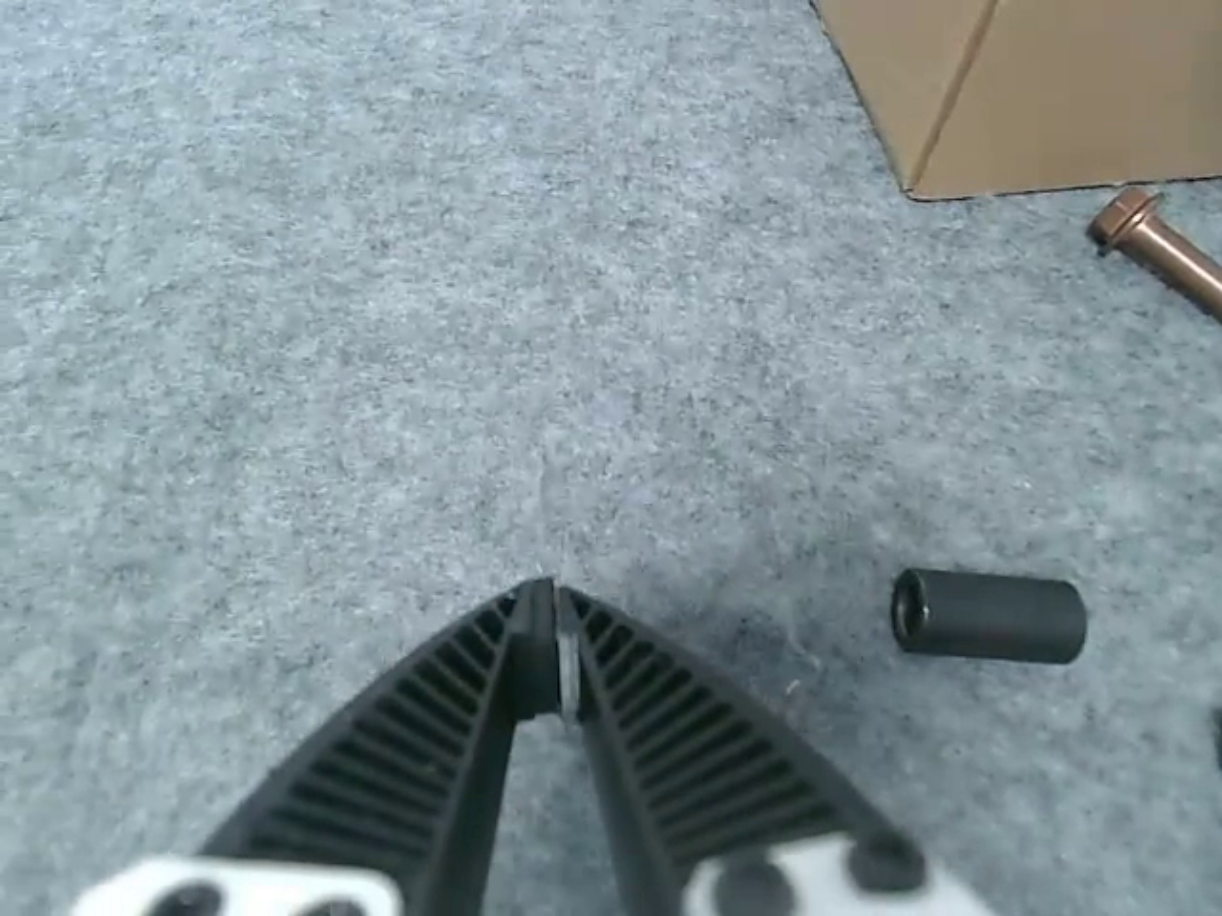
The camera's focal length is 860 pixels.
[request] Any idea how wide the black sleeve is? Tell me briefly.
[reply] 1.7 cm or so.
[request] the depth at the black sleeve? Tell me briefly.
[reply] 17.6 cm.
[request] Depth estimate for the cardboard box, please. Tell me briefly.
[reply] Maybe 22.6 cm.
